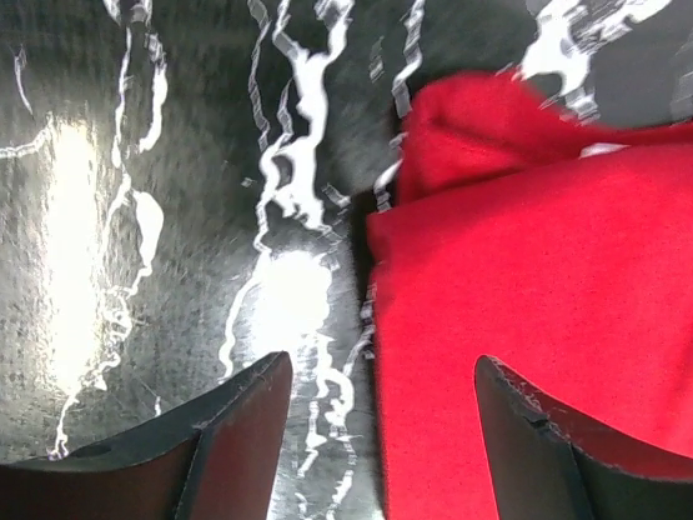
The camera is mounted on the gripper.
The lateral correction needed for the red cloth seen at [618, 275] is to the right.
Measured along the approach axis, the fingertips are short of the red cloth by 0.07 metres.
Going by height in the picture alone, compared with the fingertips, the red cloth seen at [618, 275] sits higher.
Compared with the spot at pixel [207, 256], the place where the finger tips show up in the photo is lower.
